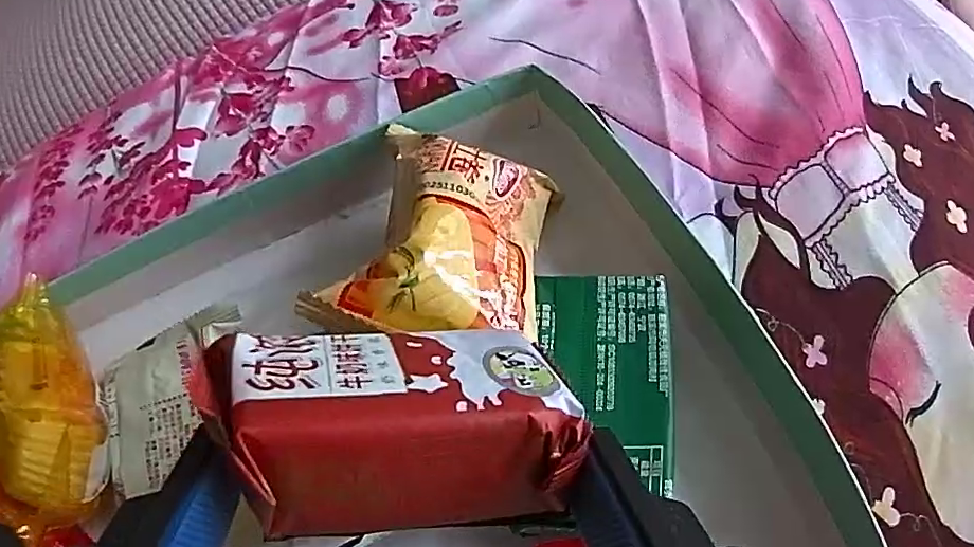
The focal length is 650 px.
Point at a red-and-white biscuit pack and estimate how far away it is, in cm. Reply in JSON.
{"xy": [452, 427], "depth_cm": 10.1}
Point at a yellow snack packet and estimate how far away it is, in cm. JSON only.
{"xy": [35, 427], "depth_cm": 16.9}
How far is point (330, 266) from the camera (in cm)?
24.1
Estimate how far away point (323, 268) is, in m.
0.240
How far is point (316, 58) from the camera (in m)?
0.315
